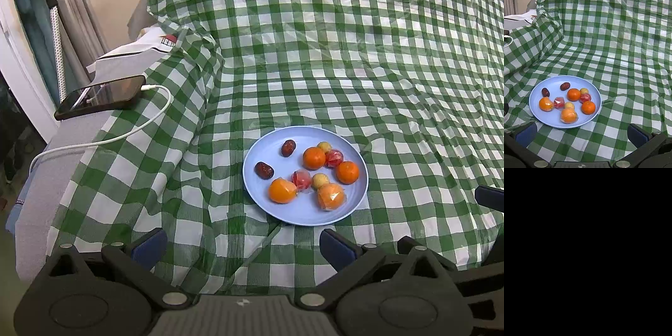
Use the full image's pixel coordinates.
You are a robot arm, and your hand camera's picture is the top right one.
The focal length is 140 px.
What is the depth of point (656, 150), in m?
0.07
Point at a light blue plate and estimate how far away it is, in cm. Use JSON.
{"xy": [550, 121], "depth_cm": 33.3}
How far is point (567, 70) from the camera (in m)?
0.49
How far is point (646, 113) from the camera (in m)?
0.37
